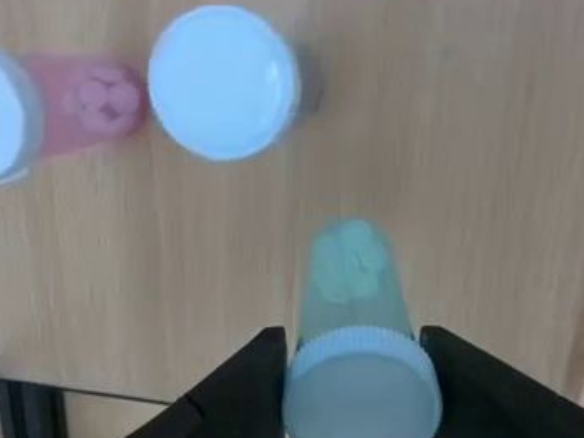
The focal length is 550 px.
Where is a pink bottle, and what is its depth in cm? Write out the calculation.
Pixel: (0, 109)
Edge pixels: (13, 178), (26, 56)
Span in the image = sqrt((26 - 13)^2 + (178 - 56)^2) = 123 px
Real span: about 2.7 cm
Distance from the camera = focal length * real span / span in the image = 550 * 2.7 / 123 = 12.1 cm
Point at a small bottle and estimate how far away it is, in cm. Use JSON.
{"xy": [361, 401], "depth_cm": 8.4}
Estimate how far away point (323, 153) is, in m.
0.159
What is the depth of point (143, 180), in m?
0.169
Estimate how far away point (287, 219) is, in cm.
16.7
